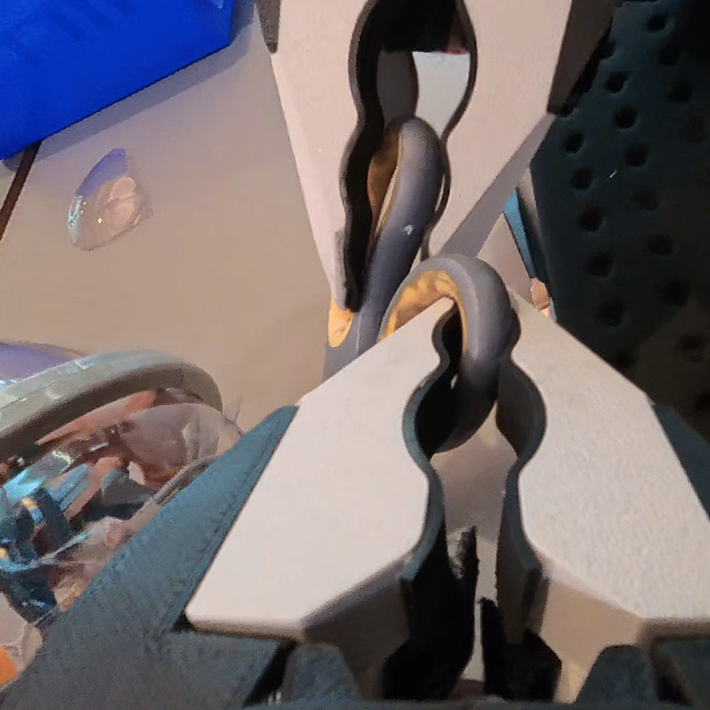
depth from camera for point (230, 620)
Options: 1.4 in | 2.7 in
2.7 in
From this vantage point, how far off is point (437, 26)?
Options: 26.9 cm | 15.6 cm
15.6 cm
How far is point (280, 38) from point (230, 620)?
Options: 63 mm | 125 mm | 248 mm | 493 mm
125 mm
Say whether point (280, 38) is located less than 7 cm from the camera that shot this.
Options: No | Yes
No
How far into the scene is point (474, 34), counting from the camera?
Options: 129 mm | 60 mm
129 mm
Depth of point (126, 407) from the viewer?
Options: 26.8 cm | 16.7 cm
16.7 cm
